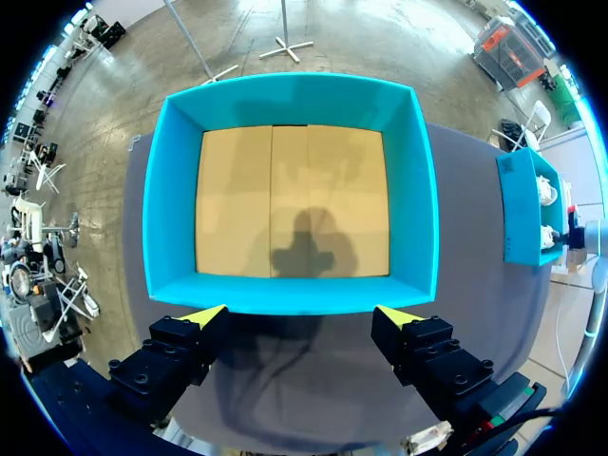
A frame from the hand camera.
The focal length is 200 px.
(1) What is the distance between the camera and the spot at x=384, y=375? (in cm) Round it. Tell me briefly.
Solution: 34 centimetres or so.
(2) Guess how far the spot at x=379, y=371 is from the lens. (in cm) Round it. Tell me briefly.
Solution: 34 centimetres from the camera.
(3) The spot at x=444, y=97 and the spot at x=237, y=392: which of them is farther from the lens? Tell me briefly.
Solution: The spot at x=444, y=97, by depth.
(4) Is the camera closer to the spot at x=348, y=158 than to the spot at x=403, y=244? (Y/N)
Solution: N
(5) What is the depth value of the spot at x=384, y=360? (in cm) Round it. Tell me briefly.
Solution: About 34 centimetres from the camera.
(6) What's the length of the vector from the spot at x=379, y=371 to the spot at x=403, y=244? (in cm) Round it. Tell me briefly.
Solution: I get 30 centimetres.
(7) distance the spot at x=384, y=360 and the spot at x=237, y=392
(in cm) Round it. Tell me briefly.
Solution: 34 centimetres
